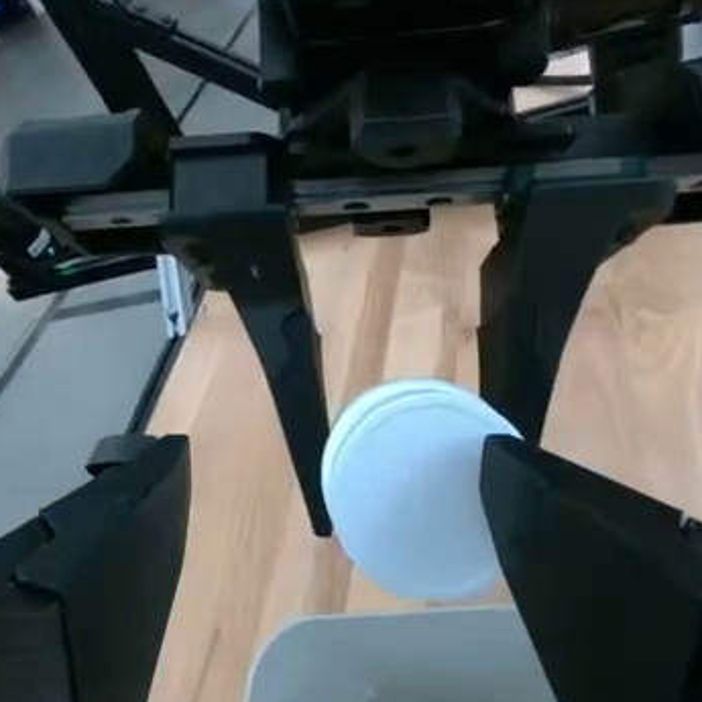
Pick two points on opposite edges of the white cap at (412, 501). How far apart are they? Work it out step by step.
True size ≈ 3.7 cm
Edges: (400, 594), (429, 382)
Size in the image = √((429 − 400)² + (594 − 382)²) = 214 px
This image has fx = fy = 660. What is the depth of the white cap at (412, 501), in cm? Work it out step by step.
Depth = focal length × true size / size in the image = 660 × 3.7 / 214 = 11.4 cm
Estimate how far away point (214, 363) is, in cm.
51.8
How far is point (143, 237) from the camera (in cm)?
19.2
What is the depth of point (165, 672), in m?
0.348
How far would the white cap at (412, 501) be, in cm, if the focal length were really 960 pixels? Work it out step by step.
Depth = focal length × true size / size in the image = 960 × 3.7 / 214 = 16.6 cm
